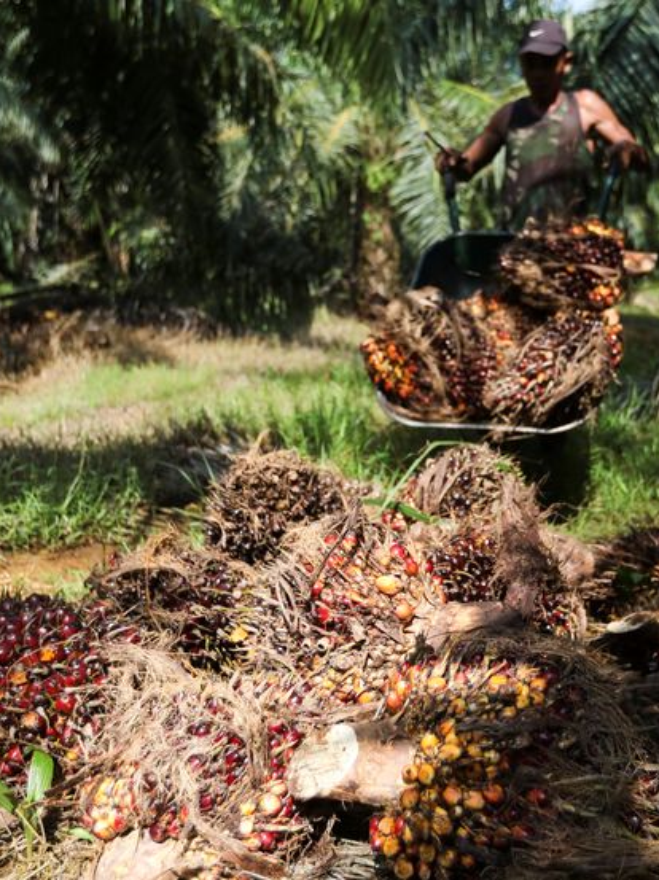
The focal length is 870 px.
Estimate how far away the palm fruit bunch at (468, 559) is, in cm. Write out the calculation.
Edge pixels: (466, 526), (466, 602)
Physical size ≈ 19.8 cm
Size in pixels = 602 - 526 = 76 px
Depth = focal length * physical size / size in pixels = 870 * 19.8 / 76 = 226.7 cm
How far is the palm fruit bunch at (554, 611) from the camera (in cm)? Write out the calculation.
Edge pixels: (559, 585), (559, 636)
Physical size ≈ 13.5 cm
Size in pixels = 636 - 585 = 51 px
Depth = focal length * physical size / size in pixels = 870 * 13.5 / 51 = 230.3 cm
